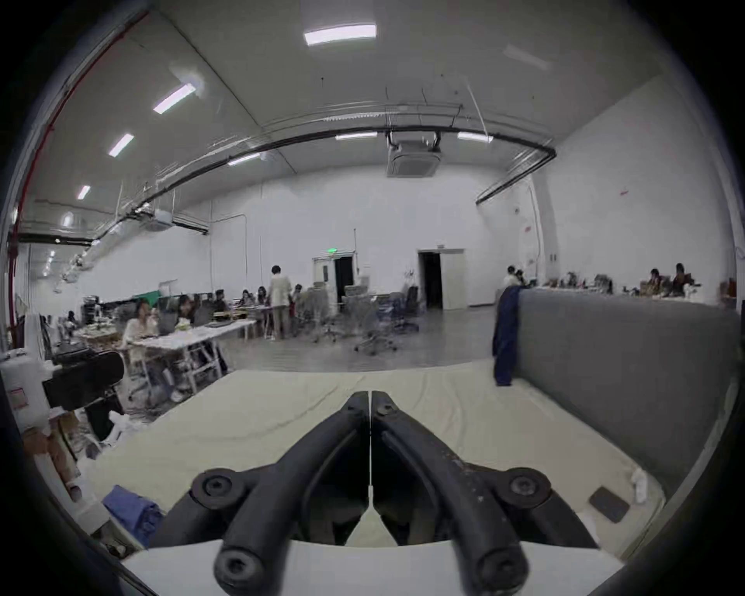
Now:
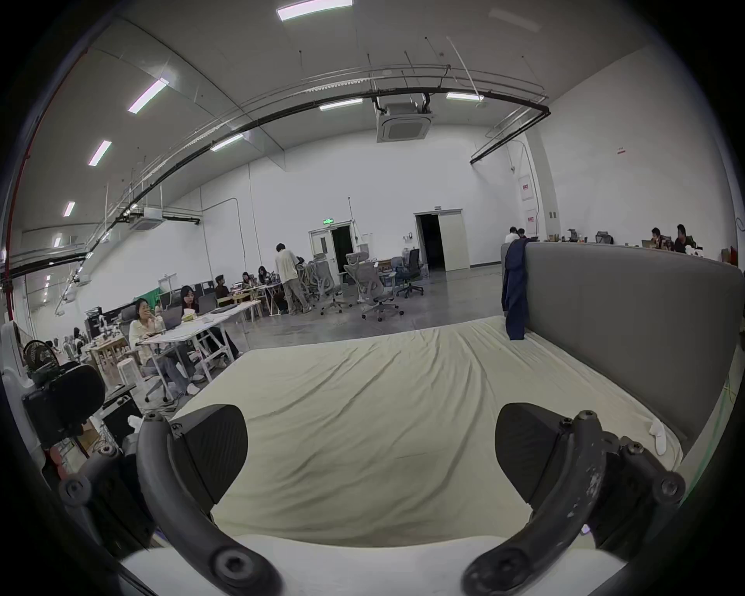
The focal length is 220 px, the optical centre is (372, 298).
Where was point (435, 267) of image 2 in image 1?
[433, 305]
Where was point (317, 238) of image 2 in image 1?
[320, 265]
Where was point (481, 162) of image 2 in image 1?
[486, 203]
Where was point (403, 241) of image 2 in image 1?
[404, 277]
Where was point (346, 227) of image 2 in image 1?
[349, 258]
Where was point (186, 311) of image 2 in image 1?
[181, 320]
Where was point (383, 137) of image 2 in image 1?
[393, 173]
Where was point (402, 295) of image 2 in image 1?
[398, 331]
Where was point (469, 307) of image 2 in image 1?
[462, 348]
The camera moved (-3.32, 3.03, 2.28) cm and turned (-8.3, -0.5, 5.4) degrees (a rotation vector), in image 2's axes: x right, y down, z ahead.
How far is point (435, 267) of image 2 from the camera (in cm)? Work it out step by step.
In image 1: (433, 305)
Lens distortion: small
Without the rotation = (433, 305) rotated by (8.3, 0.5, -5.4) degrees = (434, 267)
Shift in x = 434 - 435 = -1 px, too small to triangulate
Depth: about 783.4 cm
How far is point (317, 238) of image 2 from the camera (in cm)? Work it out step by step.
In image 1: (320, 265)
Lens distortion: small
Without the rotation = (320, 265) rotated by (8.3, 0.5, -5.4) degrees = (316, 237)
Shift in x = 316 - 317 = -1 px, too small to triangulate
Depth: about 712.9 cm
